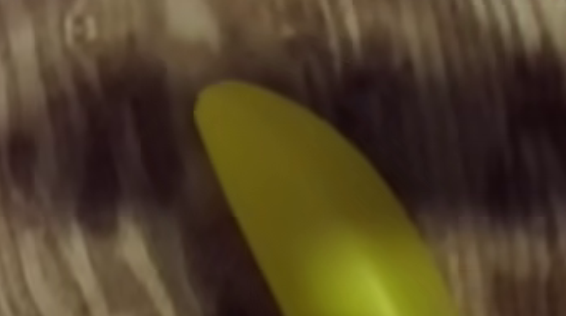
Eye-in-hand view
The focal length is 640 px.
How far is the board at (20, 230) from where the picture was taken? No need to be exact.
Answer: 16 cm
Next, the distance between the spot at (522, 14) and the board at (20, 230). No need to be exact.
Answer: 14 cm
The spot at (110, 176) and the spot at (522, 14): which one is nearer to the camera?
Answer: the spot at (522, 14)
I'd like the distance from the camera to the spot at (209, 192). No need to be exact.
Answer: 16 cm
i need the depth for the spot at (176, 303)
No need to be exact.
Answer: 16 cm
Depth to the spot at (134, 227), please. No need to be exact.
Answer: 16 cm
